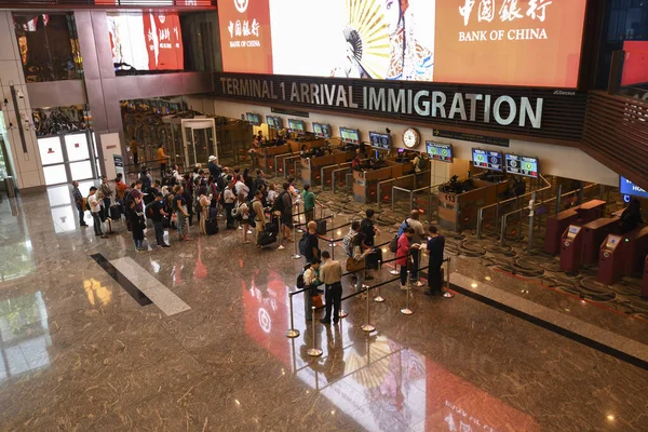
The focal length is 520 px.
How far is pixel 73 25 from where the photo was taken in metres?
20.9

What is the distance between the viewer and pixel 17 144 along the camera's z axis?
66.2 ft

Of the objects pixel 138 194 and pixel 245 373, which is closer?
pixel 245 373

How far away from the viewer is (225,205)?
15.0 m

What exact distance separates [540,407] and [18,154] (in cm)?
2041

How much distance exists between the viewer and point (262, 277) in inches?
458

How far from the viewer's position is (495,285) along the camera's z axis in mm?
10906

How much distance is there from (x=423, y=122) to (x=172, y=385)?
9996 millimetres

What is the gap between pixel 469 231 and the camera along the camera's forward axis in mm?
14375

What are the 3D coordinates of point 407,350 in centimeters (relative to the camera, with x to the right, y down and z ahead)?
(137, 220, 855)

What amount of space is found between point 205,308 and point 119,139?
14593mm

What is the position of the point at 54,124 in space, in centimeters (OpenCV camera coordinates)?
(-1107, -375, 2145)

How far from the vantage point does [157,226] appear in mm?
13328

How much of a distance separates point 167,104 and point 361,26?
1552 cm

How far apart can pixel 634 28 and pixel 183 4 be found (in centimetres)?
1819

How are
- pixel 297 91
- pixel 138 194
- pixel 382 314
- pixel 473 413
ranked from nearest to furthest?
pixel 473 413 → pixel 382 314 → pixel 138 194 → pixel 297 91

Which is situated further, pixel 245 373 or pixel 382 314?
pixel 382 314

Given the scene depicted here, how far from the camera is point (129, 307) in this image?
1041 centimetres

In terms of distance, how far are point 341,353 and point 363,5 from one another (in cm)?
1161

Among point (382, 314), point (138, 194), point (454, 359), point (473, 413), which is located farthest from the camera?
point (138, 194)

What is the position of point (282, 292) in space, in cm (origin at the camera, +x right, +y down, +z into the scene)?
(-86, 158, 1082)

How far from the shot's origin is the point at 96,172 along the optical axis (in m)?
22.7

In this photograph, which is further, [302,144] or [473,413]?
[302,144]
